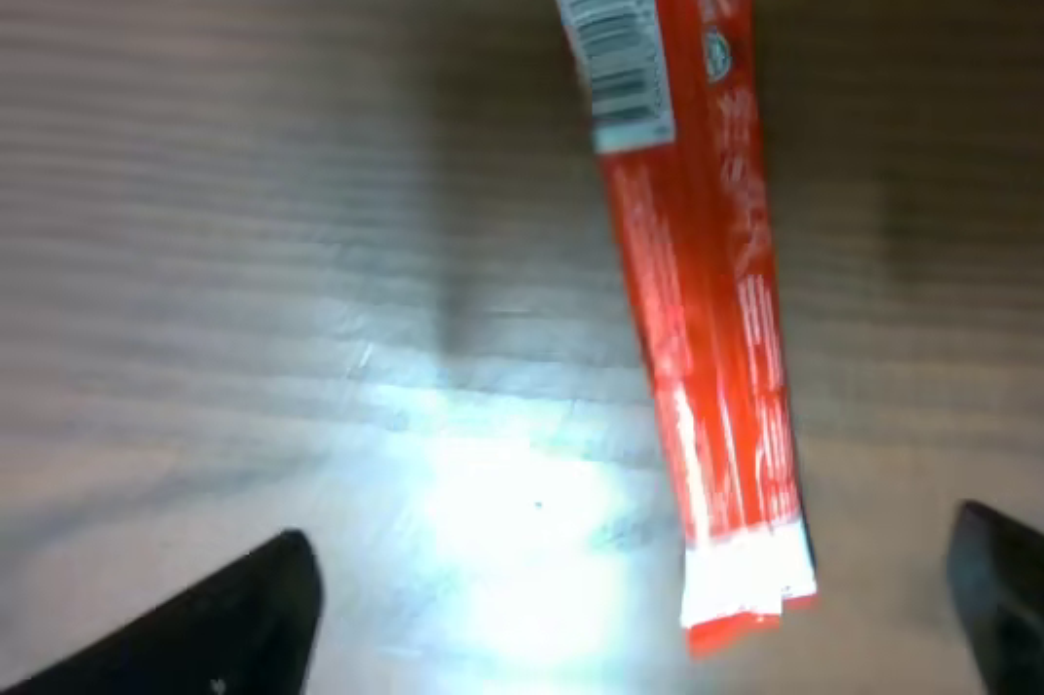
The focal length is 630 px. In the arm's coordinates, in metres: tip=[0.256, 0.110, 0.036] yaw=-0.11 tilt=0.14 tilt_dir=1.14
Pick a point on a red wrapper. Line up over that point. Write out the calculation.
Red wrapper: pixel (659, 43)
Spot straight below the gripper: (608, 433)
Error right in the picture ≈ 0.008 m
Error up in the picture ≈ 0.078 m
Picture right, in the arm's axes = (cos(yaw), sin(yaw)) = (cos(-0.11), sin(-0.11)) = (0.994, -0.110)
Picture up, in the arm's axes = (-sin(yaw), cos(yaw)) = (0.110, 0.994)
Move = error right * picture right + error up * picture up = 0.008 * (0.994, -0.110) + 0.078 * (0.110, 0.994) = (0.017, 0.077) m
Goal = tip + move = (0.256, 0.110) + (0.017, 0.077) = (0.273, 0.187) m
Length of the move = sqrt(0.017^2 + 0.077^2) = 0.079 m
Lined up already (within 0.02 m)? 0.079 >= 0.02, so no
